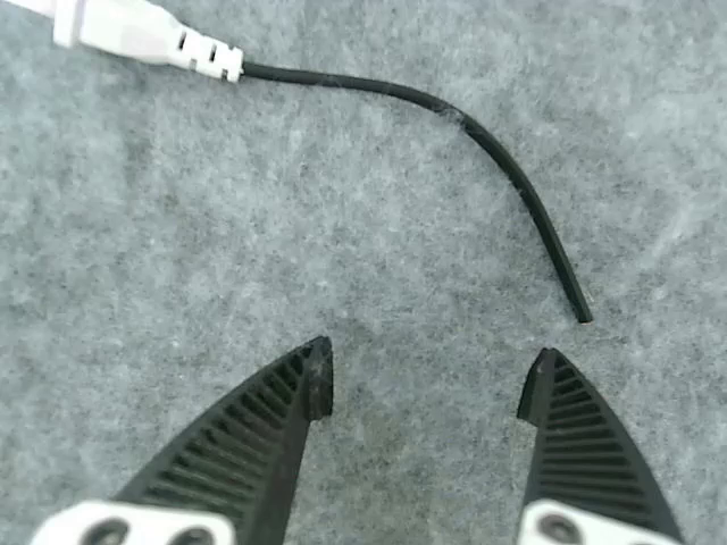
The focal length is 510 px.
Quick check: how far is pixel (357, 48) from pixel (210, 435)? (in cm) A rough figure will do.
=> Close to 10 centimetres.
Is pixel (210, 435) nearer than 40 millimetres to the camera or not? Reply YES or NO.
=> NO
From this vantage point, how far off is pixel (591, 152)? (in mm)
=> About 150 millimetres.
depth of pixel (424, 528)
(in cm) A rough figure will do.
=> Roughly 14 centimetres.
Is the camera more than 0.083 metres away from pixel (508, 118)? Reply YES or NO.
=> YES
